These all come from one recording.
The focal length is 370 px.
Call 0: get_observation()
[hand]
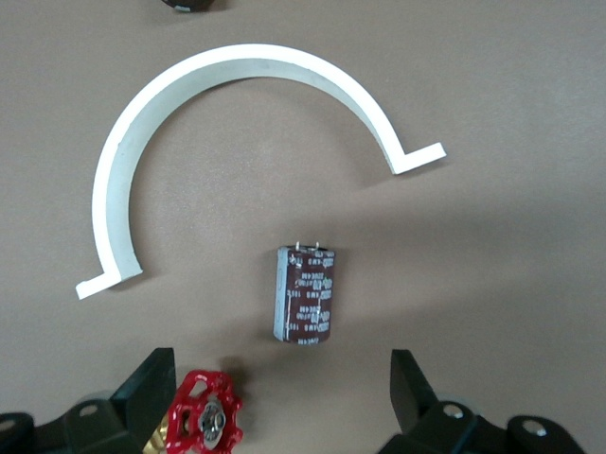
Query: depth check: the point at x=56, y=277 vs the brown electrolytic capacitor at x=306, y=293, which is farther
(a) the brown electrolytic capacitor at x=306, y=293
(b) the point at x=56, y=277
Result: b
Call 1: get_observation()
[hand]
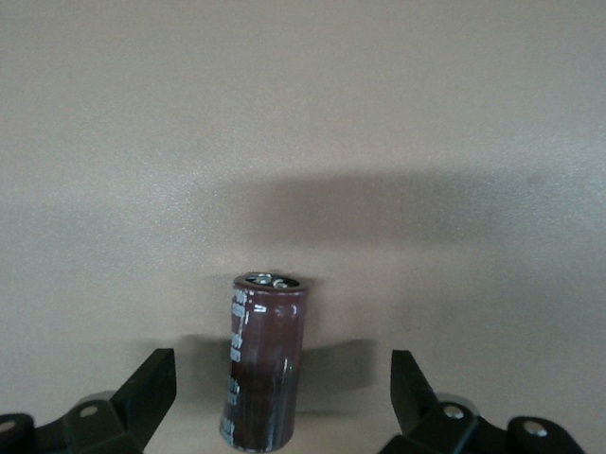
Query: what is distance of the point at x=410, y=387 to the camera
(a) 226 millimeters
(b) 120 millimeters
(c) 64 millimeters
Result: b
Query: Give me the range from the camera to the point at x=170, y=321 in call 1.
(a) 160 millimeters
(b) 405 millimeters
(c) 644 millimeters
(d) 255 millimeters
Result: a
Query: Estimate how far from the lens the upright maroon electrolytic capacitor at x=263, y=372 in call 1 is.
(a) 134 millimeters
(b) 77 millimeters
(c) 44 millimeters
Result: a
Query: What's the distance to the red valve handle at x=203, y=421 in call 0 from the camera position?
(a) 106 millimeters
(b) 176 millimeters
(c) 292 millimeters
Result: b
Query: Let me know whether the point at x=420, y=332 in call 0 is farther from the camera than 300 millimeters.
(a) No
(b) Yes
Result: a
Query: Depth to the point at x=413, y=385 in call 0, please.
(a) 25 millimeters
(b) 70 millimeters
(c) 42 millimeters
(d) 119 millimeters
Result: d
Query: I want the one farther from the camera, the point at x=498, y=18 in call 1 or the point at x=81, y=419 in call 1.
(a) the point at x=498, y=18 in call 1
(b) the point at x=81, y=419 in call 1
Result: a
